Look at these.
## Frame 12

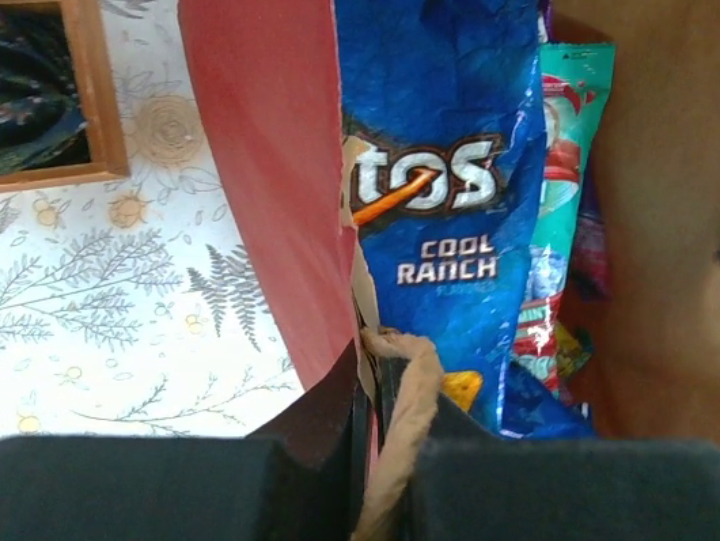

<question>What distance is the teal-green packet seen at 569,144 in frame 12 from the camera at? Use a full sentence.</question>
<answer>The depth of the teal-green packet seen at 569,144 in frame 12 is 246 mm.</answer>
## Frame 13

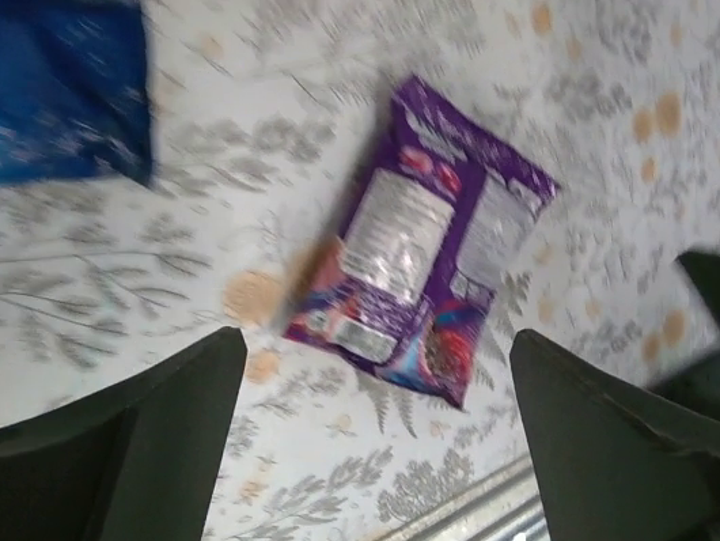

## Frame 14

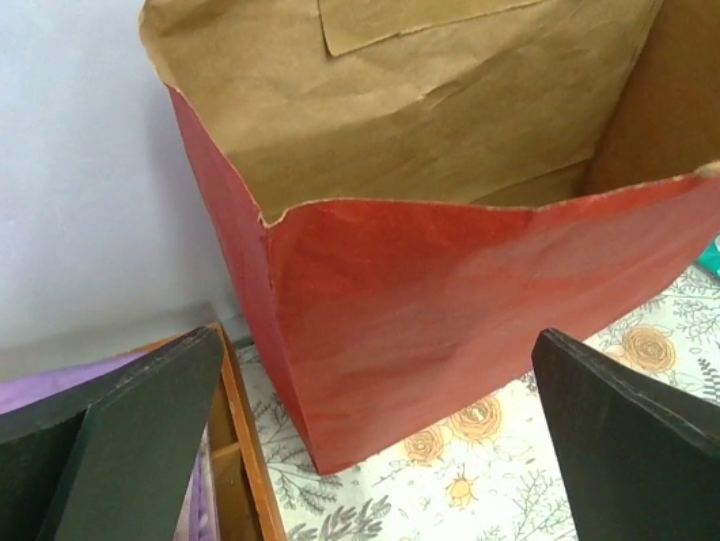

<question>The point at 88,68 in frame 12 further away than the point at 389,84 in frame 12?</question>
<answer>Yes.</answer>
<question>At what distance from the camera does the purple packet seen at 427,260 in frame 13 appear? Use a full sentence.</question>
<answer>The camera is separated from the purple packet seen at 427,260 in frame 13 by 296 mm.</answer>
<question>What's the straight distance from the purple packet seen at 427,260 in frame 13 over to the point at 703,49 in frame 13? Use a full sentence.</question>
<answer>distance from the purple packet seen at 427,260 in frame 13 to the point at 703,49 in frame 13 is roughly 382 mm</answer>
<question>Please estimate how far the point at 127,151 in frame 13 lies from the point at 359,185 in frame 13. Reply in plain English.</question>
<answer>Straight-line distance, the point at 127,151 in frame 13 to the point at 359,185 in frame 13: 125 mm.</answer>
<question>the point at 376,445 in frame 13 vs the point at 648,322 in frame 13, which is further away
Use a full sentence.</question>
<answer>Of the point at 376,445 in frame 13 and the point at 648,322 in frame 13, the more remote from the camera is the point at 648,322 in frame 13.</answer>
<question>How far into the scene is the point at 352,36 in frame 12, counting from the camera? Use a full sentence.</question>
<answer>The distance between the camera and the point at 352,36 in frame 12 comes out to 203 mm.</answer>
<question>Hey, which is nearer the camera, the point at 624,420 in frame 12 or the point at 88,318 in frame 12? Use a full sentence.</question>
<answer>In the comparison between the point at 624,420 in frame 12 and the point at 88,318 in frame 12, the closer to the camera is the point at 624,420 in frame 12.</answer>
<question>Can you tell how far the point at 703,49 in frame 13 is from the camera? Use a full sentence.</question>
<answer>The distance between the lens and the point at 703,49 in frame 13 is 466 mm.</answer>
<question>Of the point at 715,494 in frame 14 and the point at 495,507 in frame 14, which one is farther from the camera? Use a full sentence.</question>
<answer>Of the point at 495,507 in frame 14 and the point at 715,494 in frame 14, the one with the larger depth is the point at 495,507 in frame 14.</answer>
